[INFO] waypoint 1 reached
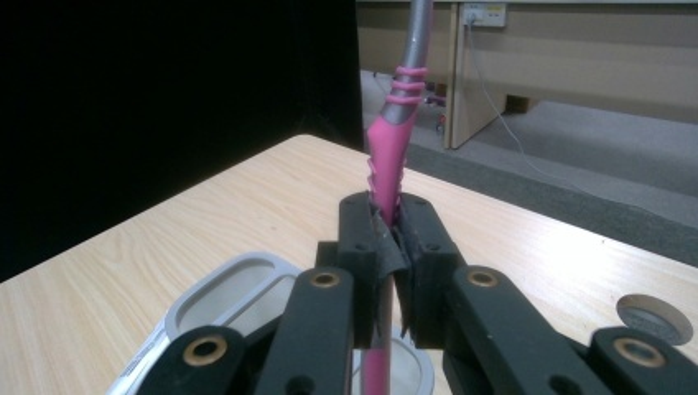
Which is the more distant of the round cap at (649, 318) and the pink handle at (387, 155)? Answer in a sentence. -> The round cap is the farther one.
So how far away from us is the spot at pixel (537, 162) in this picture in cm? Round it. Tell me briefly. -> 164 centimeters or so.
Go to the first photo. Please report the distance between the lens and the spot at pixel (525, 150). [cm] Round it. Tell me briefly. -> About 173 centimeters from the camera.
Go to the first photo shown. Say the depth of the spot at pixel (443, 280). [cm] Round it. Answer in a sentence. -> I'd say 7 centimeters.
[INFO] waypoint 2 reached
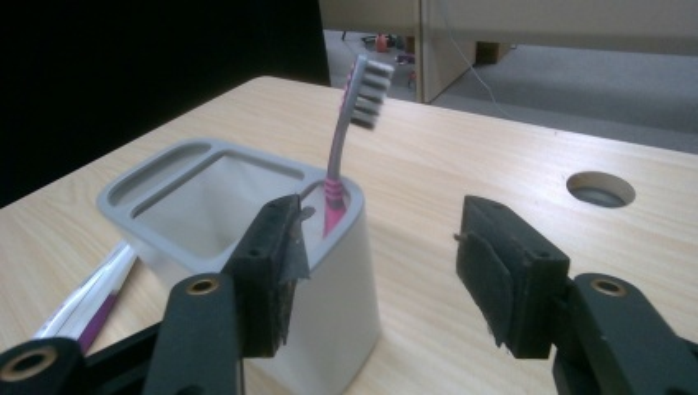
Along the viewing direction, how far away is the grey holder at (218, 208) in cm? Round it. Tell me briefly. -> 25 centimeters.
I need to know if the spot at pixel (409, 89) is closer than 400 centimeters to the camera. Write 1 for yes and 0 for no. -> 1
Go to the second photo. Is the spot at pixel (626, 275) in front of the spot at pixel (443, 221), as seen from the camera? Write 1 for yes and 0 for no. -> 1
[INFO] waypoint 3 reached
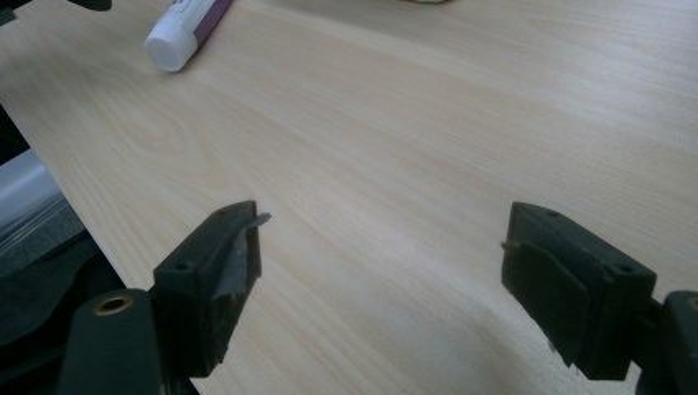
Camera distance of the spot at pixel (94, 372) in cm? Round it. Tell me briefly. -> About 5 centimeters.
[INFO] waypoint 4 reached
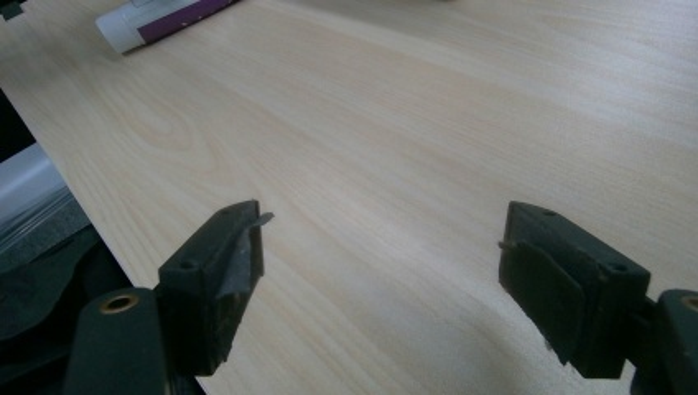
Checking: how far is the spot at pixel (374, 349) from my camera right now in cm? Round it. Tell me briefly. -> Roughly 13 centimeters from the viewpoint.
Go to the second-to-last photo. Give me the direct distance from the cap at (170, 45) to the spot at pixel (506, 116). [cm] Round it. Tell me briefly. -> roughly 22 centimeters
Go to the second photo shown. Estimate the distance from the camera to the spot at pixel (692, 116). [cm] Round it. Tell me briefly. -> Maybe 140 centimeters.
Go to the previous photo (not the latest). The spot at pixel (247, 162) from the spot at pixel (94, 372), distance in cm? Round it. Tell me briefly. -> Somewhere around 15 centimeters.
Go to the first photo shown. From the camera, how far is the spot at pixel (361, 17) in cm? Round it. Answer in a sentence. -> The spot at pixel (361, 17) sits about 176 centimeters away.
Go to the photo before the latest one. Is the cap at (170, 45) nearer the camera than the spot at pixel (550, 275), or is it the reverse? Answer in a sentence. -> That's the spot at pixel (550, 275).
